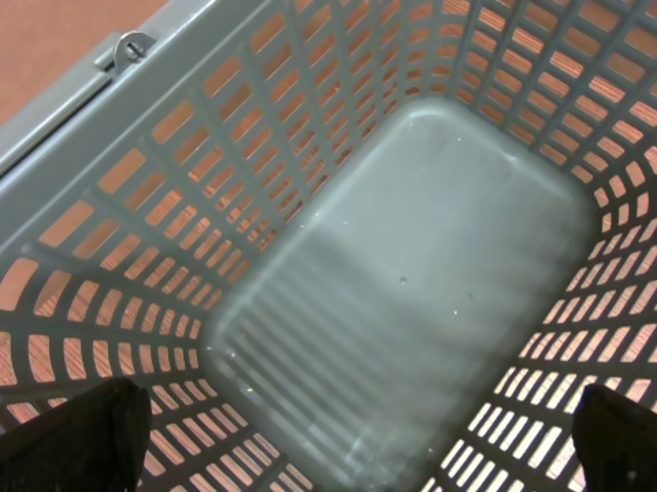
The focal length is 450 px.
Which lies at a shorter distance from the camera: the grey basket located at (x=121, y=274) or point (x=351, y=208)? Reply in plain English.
Of the grey basket located at (x=121, y=274) and point (x=351, y=208), the shallower in depth is the grey basket located at (x=121, y=274).
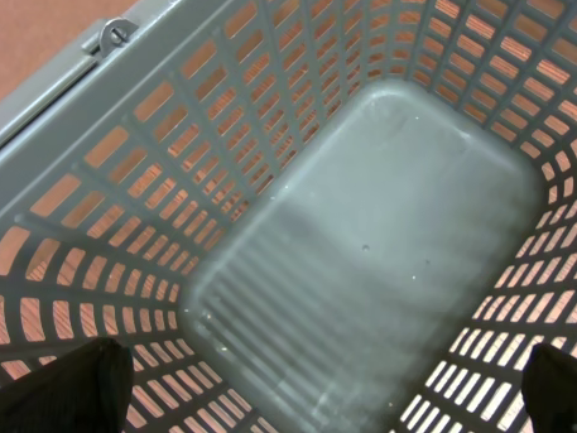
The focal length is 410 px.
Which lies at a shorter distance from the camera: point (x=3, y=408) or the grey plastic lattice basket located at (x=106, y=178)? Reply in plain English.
Of point (x=3, y=408) and the grey plastic lattice basket located at (x=106, y=178), the shallower in depth is point (x=3, y=408).
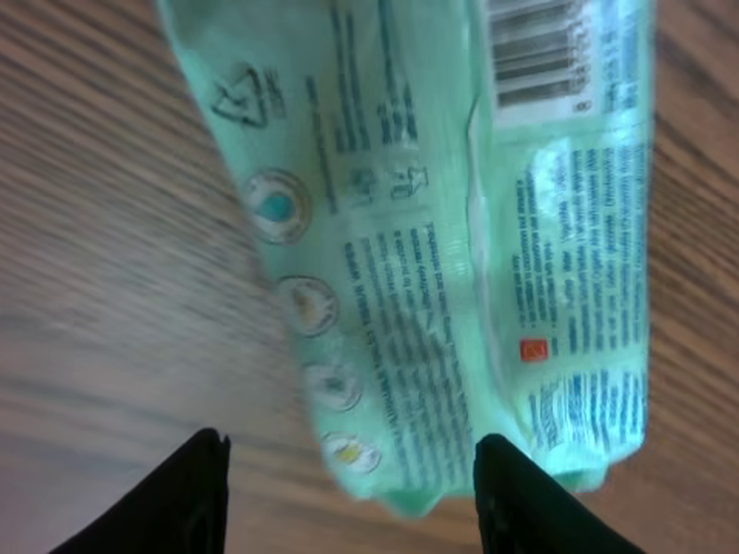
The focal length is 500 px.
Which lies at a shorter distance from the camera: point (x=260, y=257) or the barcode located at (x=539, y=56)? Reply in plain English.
Of point (x=260, y=257) and the barcode located at (x=539, y=56), the shallower in depth is the barcode located at (x=539, y=56).
